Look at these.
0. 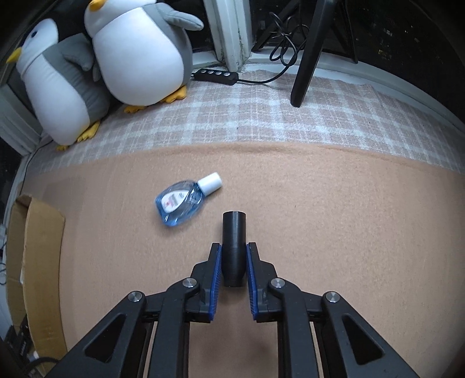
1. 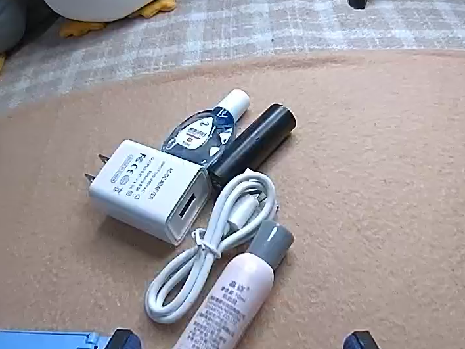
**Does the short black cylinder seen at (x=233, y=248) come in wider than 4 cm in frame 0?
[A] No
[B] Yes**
[A]

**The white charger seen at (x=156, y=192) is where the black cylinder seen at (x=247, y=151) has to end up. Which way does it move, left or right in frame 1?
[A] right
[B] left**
[B]

